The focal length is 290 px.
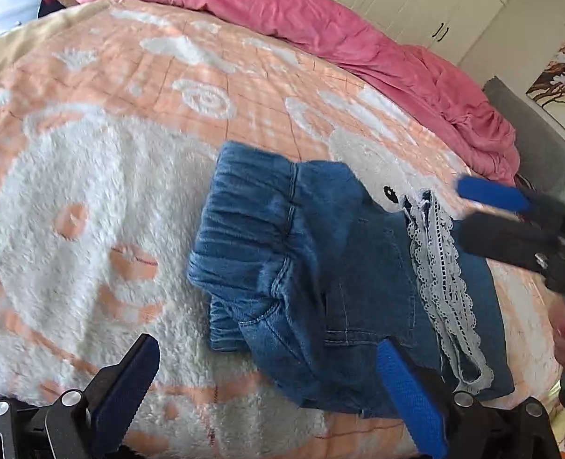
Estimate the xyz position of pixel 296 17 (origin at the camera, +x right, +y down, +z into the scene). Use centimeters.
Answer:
(4.8, -60.5, 65.1)

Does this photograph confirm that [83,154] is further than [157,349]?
Yes

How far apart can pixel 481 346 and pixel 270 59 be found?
0.541m

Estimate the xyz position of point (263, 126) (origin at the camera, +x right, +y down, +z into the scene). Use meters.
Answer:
(-0.019, -0.108, 0.287)

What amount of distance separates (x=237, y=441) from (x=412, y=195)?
1.195ft

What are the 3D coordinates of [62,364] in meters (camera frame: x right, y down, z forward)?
(-0.100, 0.059, 0.091)

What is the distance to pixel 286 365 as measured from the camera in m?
0.118

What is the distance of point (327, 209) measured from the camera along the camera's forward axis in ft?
0.444

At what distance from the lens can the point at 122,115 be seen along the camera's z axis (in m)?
0.196

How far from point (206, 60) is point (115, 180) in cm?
26.4

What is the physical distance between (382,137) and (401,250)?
30.0 centimetres

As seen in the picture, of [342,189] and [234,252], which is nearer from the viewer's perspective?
[234,252]

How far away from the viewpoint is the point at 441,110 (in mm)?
829

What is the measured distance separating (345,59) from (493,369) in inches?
33.85

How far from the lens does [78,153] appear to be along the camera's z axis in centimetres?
15.1

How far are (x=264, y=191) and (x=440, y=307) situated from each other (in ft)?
0.656

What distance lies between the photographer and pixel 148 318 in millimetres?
123

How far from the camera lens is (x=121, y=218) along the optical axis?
0.143 meters

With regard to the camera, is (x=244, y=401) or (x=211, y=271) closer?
(x=211, y=271)

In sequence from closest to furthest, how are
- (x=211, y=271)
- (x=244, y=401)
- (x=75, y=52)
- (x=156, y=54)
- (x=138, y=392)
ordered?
(x=138, y=392)
(x=211, y=271)
(x=244, y=401)
(x=75, y=52)
(x=156, y=54)

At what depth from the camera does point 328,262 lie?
125 millimetres

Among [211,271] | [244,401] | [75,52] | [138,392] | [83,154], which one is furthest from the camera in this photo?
[75,52]

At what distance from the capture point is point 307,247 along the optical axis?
11.8cm
